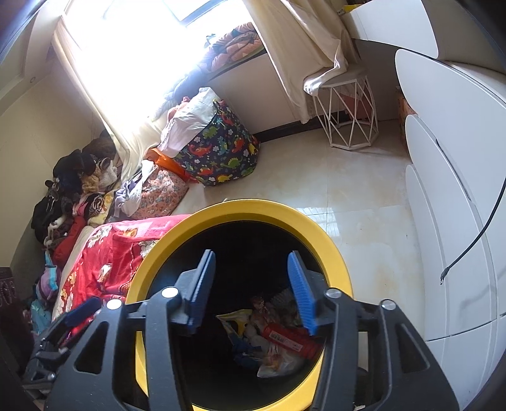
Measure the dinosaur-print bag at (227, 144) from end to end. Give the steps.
True size: about 51.1 cm
Edges: (200, 182), (242, 124)
Apparent size = sqrt((242 - 200)^2 + (182 - 124)^2) = 72 px
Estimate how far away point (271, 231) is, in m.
0.236
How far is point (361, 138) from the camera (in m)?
0.956
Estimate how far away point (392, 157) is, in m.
0.793
